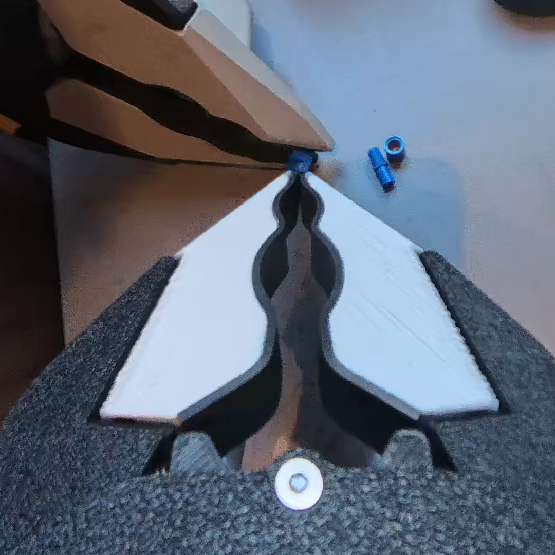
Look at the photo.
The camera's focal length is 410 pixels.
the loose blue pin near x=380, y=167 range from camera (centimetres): 14.6
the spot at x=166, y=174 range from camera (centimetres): 18.6
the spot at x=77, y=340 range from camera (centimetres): 8.0
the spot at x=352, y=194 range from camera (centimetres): 15.5
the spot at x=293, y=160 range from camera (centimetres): 15.0
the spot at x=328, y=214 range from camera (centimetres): 10.9
